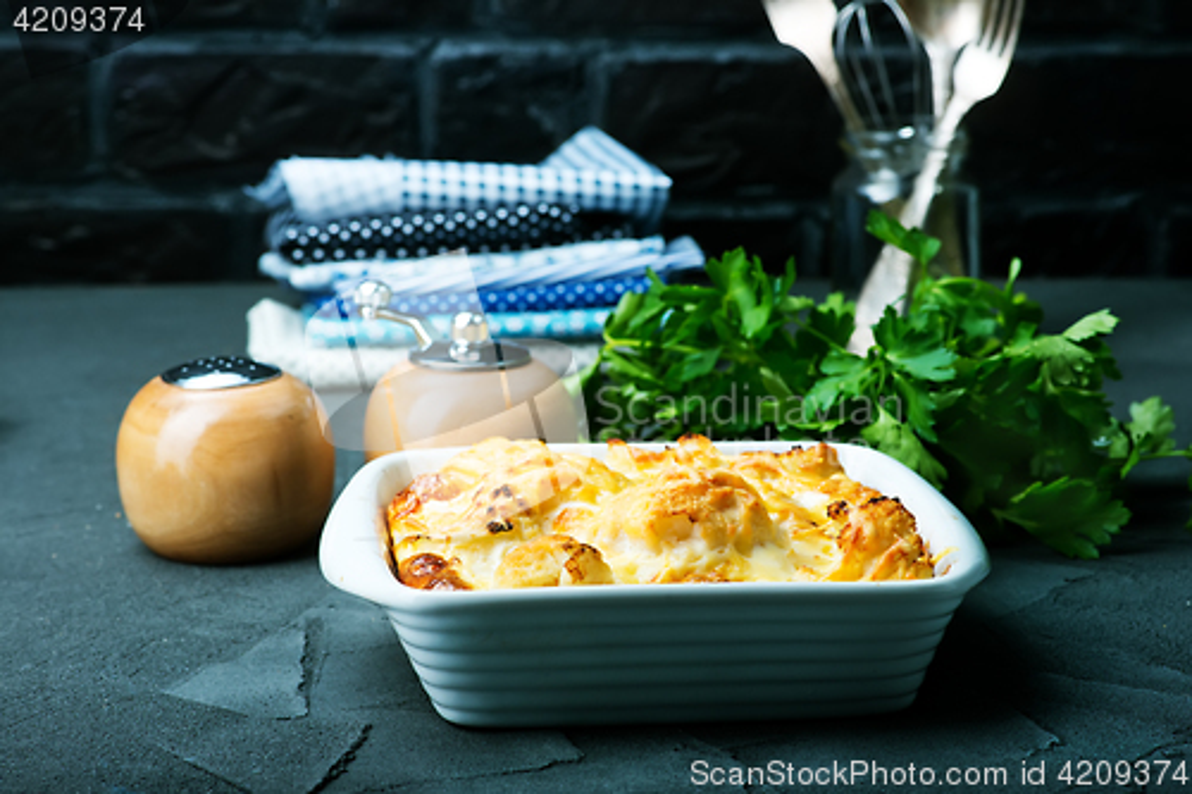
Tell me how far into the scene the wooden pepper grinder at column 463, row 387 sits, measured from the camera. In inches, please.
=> 28.2
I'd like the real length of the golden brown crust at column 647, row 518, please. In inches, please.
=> 6.9
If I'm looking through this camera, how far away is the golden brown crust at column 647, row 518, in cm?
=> 59.7
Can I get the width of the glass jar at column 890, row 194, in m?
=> 0.070
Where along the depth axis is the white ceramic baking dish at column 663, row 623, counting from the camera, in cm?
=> 56.8
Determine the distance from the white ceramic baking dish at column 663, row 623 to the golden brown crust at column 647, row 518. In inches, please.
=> 1.7
